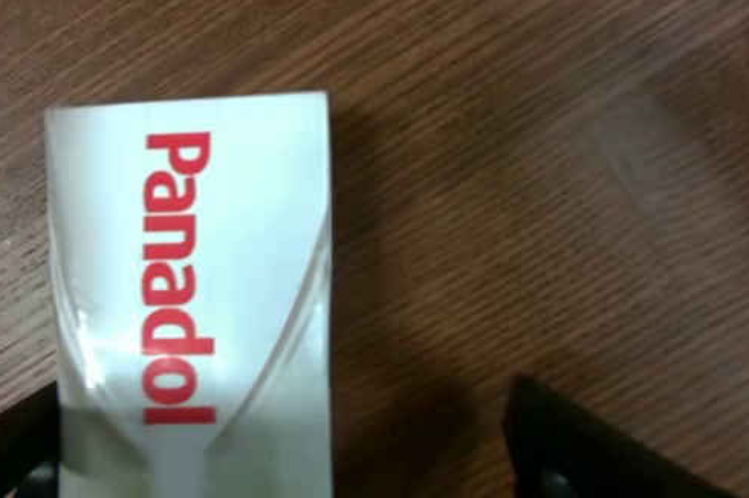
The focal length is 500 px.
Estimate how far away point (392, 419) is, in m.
0.106
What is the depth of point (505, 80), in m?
0.108
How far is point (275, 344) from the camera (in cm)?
7.8
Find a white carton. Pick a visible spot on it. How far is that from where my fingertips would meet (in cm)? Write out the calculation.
Where the fingertips would meet: at (296, 399), depth ≈ 9.5 cm
White carton: at (190, 199), depth ≈ 7.9 cm
Forward = object depth − fingertip depth = 7.9 − 9.5 = -1.6 cm
Right of the fingertips ≈ -1.7 cm
Down from the fingertips ≈ -3.8 cm
Total distance = √(forward² + right² + down²) = √((-1.6)² + (-1.7)² + (-3.8)²) = 4.5 cm
